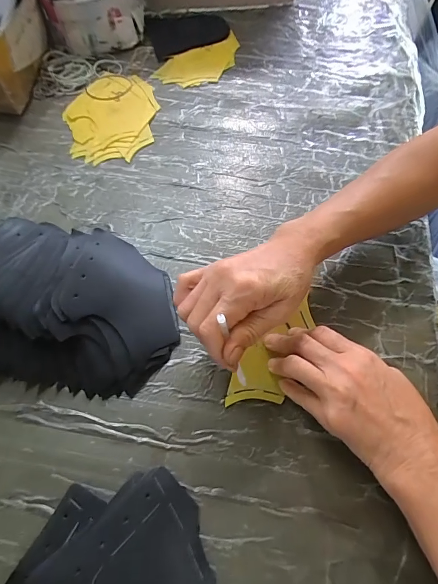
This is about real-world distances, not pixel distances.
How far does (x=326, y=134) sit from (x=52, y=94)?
38.0cm

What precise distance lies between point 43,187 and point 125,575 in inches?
15.67

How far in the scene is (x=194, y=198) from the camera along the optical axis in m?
0.425

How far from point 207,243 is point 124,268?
9.6 cm

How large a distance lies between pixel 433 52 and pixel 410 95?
0.469m

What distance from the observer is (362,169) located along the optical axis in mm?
442

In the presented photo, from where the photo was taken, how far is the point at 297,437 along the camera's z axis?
1.012ft

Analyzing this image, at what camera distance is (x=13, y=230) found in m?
0.362

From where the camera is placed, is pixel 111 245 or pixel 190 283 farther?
pixel 111 245

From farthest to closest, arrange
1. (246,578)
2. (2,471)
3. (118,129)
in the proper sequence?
1. (118,129)
2. (2,471)
3. (246,578)

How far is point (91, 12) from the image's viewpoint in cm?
48.4

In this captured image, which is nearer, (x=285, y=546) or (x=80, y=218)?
(x=285, y=546)

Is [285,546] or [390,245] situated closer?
[285,546]

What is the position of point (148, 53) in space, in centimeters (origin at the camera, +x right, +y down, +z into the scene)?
(-10.6, -36.0, 53.8)

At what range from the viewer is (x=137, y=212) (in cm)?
41.7

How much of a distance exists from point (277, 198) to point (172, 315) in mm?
194

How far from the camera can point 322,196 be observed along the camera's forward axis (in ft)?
1.396

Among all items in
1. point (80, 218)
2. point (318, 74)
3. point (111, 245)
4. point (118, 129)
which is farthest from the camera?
point (318, 74)

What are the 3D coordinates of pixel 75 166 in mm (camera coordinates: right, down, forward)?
(-178, -156, 444)

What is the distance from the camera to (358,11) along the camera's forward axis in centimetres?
59.3

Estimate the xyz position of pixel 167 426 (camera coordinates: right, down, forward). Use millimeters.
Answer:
(-45, 118, 312)

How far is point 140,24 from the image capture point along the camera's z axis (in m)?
0.533

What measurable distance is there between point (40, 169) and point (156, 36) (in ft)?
1.016
